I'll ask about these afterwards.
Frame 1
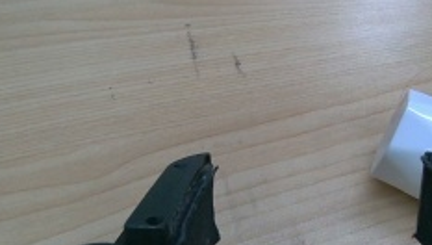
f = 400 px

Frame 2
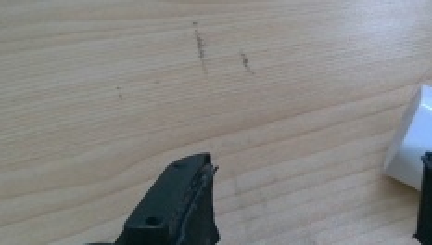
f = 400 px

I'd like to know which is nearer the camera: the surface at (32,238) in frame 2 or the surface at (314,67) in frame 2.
The surface at (32,238) in frame 2
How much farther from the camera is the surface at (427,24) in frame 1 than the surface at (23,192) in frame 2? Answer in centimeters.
4.4 cm
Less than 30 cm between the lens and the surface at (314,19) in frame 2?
Yes
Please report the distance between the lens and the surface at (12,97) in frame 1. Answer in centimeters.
21.2 cm
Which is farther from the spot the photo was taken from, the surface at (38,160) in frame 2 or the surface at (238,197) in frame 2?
The surface at (38,160) in frame 2
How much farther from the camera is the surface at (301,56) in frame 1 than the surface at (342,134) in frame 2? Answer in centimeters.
3.9 cm
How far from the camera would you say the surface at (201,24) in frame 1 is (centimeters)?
23.5 cm
